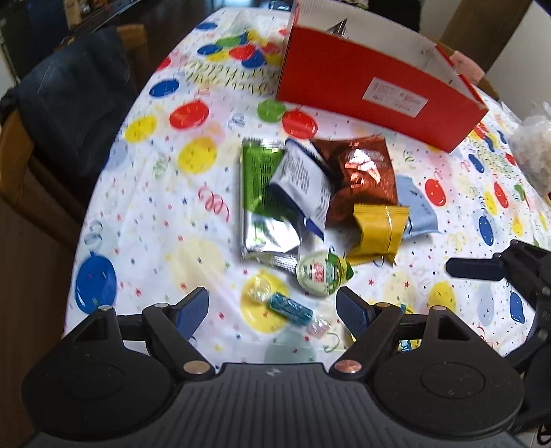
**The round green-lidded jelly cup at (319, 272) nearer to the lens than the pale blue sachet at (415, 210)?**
yes

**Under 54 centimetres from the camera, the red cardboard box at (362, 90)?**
yes

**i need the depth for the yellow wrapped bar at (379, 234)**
20.1 centimetres

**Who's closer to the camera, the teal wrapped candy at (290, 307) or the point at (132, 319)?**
the point at (132, 319)

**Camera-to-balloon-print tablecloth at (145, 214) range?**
20.6 centimetres

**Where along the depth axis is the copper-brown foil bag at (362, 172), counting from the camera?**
20.6 centimetres

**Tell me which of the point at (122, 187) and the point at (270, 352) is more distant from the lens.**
the point at (122, 187)

